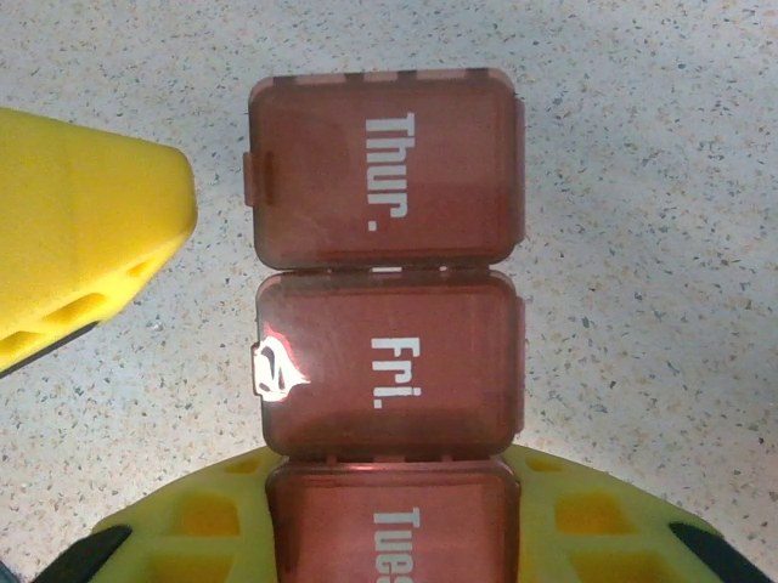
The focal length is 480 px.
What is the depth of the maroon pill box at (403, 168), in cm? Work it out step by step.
True span ≈ 4.1 cm
Endpoints: (244, 172), (523, 165)
Span in the image = √((523 - 244)² + (172 - 165)²) = 279 px
Depth = focal length · true span / span in the image = 480 · 4.1 / 279 = 7.1 cm
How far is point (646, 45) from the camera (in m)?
0.246
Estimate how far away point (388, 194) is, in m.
0.068
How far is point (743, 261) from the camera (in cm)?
21.1
